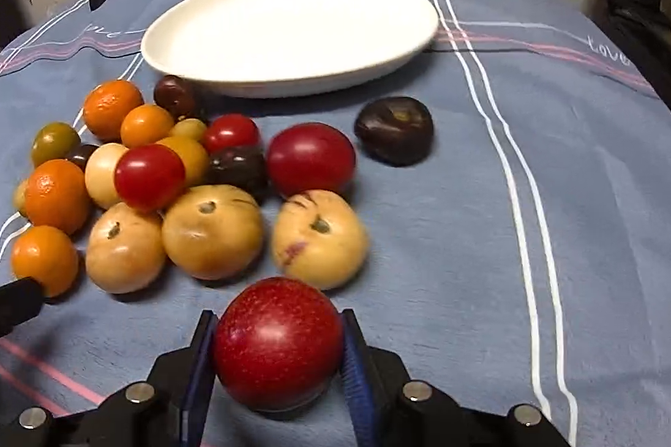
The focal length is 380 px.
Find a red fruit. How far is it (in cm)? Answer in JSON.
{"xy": [277, 343], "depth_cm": 9.4}
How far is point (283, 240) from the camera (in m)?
0.151
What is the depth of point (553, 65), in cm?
23.5
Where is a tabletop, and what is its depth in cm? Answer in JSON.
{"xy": [469, 217], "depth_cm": 17.1}
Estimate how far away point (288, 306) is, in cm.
10.0
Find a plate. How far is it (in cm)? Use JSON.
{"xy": [285, 33], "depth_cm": 31.1}
